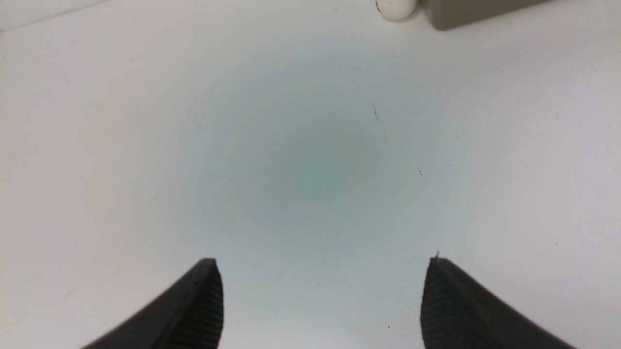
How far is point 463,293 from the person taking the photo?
0.307 feet

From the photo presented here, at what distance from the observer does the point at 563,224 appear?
321 millimetres

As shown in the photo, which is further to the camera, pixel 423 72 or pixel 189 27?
pixel 189 27

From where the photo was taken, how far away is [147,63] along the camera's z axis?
1.515 feet

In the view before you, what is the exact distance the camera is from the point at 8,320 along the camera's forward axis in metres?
0.354

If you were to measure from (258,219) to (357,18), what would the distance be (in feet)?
0.761

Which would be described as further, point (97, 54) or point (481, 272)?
point (97, 54)

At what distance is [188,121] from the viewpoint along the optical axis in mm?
418

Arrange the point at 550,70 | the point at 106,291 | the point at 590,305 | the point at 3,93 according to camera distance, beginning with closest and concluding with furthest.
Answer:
the point at 590,305 → the point at 106,291 → the point at 550,70 → the point at 3,93

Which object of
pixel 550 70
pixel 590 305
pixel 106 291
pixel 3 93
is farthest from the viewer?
pixel 3 93

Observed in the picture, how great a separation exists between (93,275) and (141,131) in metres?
0.140

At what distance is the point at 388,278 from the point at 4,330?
1.011 feet

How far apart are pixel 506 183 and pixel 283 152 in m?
0.184

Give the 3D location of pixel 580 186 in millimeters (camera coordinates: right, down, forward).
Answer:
(202, 5, 332)

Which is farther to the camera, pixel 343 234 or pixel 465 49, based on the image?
pixel 465 49

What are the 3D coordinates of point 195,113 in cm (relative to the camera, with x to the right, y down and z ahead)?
(-11.3, -6.4, 42.1)

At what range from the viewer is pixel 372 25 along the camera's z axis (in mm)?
437

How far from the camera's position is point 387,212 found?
34.6cm

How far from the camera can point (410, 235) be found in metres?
0.335

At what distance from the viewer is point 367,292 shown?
321 millimetres

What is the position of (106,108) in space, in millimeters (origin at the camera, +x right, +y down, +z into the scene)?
(-207, -72, 442)

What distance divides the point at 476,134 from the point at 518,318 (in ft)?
0.993

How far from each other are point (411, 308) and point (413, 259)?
0.117ft
